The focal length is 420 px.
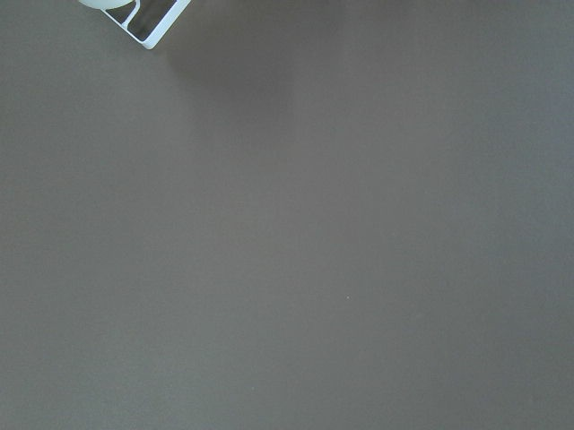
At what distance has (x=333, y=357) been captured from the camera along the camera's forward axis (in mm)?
349

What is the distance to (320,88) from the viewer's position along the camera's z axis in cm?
34.8

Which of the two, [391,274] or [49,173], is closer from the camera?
[391,274]

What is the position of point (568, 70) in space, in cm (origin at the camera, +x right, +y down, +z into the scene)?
(22.0, -11.5, 32.5)

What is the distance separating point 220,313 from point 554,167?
0.974 ft

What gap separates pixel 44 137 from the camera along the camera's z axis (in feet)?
1.239

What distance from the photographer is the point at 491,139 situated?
0.332 meters

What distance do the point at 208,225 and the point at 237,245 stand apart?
1.20 inches

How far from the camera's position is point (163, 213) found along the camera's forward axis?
365mm

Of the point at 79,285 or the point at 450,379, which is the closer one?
the point at 450,379

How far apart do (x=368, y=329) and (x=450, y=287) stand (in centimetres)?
7.5

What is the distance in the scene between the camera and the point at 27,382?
382mm

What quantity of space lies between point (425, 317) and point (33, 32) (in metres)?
0.427

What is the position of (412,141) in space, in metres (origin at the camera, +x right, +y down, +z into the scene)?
(0.101, -0.062, 0.340)

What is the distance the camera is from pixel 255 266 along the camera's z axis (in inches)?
14.02

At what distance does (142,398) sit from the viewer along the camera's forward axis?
1.211 feet

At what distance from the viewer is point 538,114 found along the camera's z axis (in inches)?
12.90

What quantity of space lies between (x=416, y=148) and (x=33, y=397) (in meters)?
0.407

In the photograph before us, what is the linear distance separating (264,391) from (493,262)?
218mm

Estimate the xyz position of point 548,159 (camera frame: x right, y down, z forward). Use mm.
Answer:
(205, -45, 327)
